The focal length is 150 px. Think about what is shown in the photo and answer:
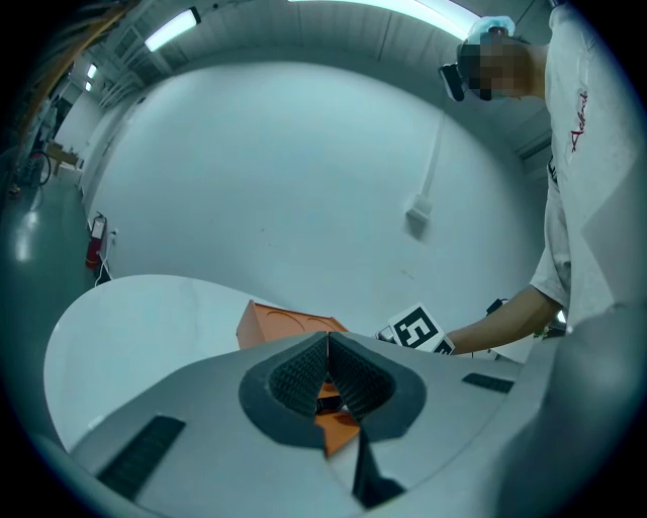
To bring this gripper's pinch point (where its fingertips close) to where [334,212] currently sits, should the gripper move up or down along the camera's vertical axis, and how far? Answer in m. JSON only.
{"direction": "up", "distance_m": 0.223}

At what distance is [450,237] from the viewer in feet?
1.890

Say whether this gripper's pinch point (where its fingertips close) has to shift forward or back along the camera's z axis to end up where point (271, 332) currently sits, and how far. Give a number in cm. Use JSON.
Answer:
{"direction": "forward", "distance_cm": 11.6}

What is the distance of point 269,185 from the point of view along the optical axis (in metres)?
0.576

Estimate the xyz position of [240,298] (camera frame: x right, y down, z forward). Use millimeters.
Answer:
(-253, 125, 412)

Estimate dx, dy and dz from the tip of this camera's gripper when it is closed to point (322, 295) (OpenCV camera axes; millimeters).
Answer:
(-16, 90, 443)

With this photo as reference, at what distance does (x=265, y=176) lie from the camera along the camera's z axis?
1.897ft

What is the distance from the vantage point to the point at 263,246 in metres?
0.561

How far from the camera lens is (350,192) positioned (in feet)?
1.893

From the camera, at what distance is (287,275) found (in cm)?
55.5

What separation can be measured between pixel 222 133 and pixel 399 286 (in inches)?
45.40

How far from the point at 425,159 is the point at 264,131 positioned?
0.800 metres

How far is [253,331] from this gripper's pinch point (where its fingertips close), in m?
0.187

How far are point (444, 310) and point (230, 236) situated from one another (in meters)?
0.965

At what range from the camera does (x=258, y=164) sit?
1.909 feet

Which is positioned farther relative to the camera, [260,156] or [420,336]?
[260,156]

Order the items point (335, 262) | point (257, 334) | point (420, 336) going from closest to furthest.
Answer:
point (420, 336) → point (257, 334) → point (335, 262)

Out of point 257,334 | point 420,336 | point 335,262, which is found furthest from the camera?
point 335,262

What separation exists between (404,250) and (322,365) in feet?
1.900

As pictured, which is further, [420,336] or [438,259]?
[438,259]

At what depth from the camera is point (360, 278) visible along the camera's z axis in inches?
21.99

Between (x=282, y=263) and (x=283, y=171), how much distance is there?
38.5 centimetres

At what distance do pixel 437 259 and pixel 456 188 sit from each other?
15.73 inches

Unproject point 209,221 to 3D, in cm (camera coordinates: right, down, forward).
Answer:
(-50.3, -15.8, 56.5)

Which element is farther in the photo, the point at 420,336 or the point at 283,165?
the point at 283,165

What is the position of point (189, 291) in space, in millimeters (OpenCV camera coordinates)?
(-320, 82, 286)

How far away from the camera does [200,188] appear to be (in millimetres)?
574
